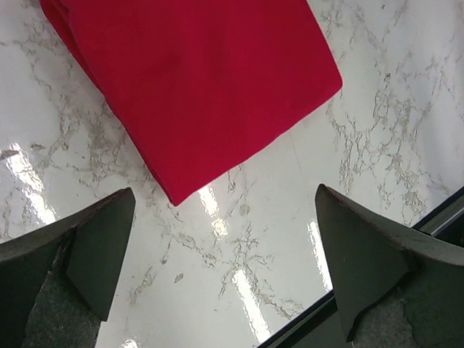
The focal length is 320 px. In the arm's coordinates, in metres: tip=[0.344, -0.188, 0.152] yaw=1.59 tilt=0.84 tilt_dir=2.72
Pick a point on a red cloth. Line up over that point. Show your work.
Red cloth: at (204, 52)
Where the gripper would land: (162, 160)
Error right in the image ≈ 0.037 m
Error up in the image ≈ 0.085 m
Image right, in the arm's axes = (cos(yaw), sin(yaw)) = (cos(1.59), sin(1.59)) = (-0.019, 1.000)
Image up, in the arm's axes = (-sin(yaw), cos(yaw)) = (-1.000, -0.019)
Move = error right × image right + error up × image up = 0.037 × (-0.019, 1.000) + 0.085 × (-1.000, -0.019) = (-0.086, 0.035) m
New position = tip + move = (0.344, -0.188) + (-0.086, 0.035) = (0.258, -0.153) m
Distance to move = √((-0.086)² + 0.035²) = 0.093 m
Lined up before moving (within 0.02 m)? 0.093 ≥ 0.02, so no
